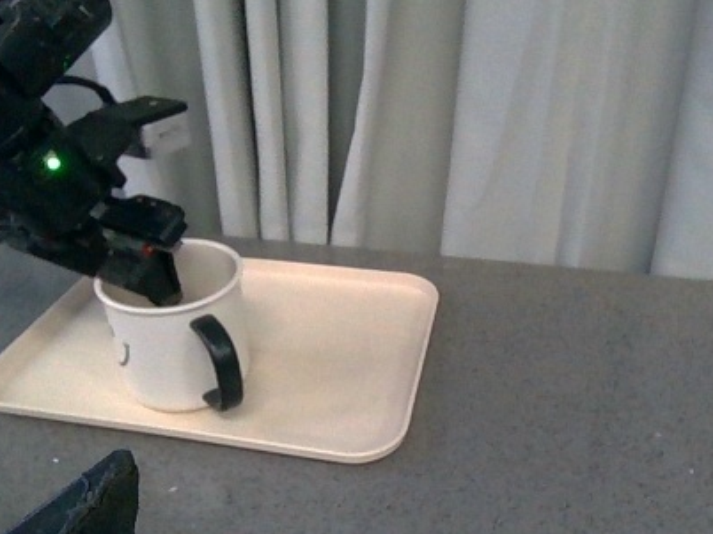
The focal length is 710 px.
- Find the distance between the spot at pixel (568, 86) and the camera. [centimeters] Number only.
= 56.3
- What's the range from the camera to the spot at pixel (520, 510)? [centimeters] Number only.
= 39.8
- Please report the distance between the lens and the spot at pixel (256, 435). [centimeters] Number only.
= 45.6
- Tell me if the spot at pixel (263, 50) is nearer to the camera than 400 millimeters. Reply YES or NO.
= NO
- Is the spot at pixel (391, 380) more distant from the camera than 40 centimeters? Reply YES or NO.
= YES
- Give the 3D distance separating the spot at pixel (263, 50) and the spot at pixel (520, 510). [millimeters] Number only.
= 418
